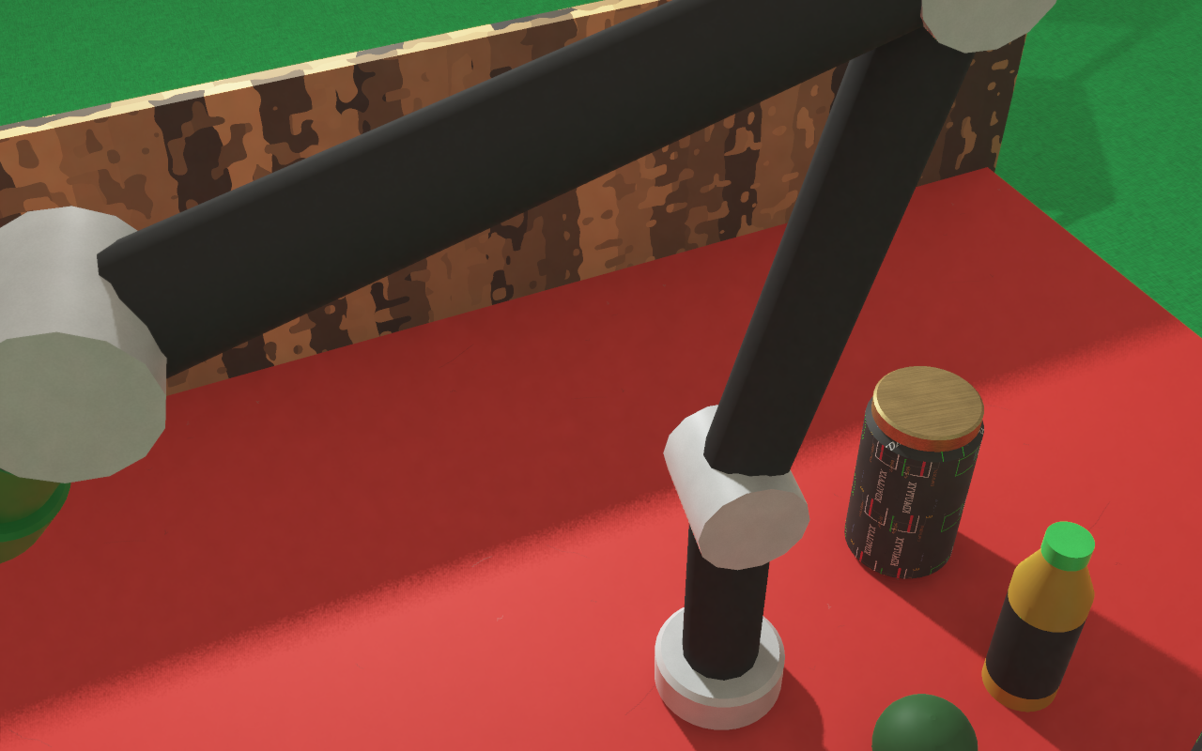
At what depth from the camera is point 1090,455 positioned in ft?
3.474

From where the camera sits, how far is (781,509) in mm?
732

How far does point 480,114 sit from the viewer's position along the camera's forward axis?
18.78 inches

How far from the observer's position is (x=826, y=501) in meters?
1.023

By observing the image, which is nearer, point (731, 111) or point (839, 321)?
point (731, 111)

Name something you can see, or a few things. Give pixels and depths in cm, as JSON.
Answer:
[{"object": "jar", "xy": [914, 470], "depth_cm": 88.0}]

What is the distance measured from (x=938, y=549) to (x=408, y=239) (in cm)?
59.6

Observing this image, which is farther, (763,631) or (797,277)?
(763,631)

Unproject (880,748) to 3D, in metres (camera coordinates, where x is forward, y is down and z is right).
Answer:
(0.806, 0.238, 0.178)

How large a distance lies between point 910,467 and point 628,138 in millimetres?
461

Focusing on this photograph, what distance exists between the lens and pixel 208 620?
0.940m

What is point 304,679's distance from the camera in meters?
0.900

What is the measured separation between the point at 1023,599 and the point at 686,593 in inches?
8.51

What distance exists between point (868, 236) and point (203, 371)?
698 mm

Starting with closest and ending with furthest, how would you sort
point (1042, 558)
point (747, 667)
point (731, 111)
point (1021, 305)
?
point (731, 111) → point (1042, 558) → point (747, 667) → point (1021, 305)

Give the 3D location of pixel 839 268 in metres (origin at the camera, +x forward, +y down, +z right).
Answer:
(0.637, -0.054, 0.120)

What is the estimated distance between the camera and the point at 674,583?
96.2 centimetres

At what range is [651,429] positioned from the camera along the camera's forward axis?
1.087 meters
